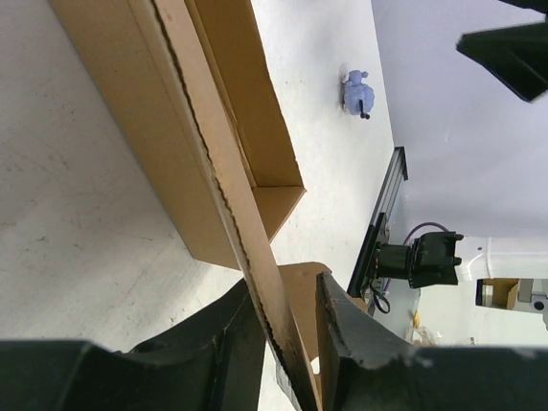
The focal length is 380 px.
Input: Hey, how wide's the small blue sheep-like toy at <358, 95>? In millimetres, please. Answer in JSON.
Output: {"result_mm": 42}
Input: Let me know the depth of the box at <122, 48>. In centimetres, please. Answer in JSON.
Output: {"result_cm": 17.2}
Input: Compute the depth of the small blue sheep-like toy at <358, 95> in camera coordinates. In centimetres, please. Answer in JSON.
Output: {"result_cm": 50.1}
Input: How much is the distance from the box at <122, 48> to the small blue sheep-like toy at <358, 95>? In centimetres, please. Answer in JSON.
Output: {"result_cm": 37.7}
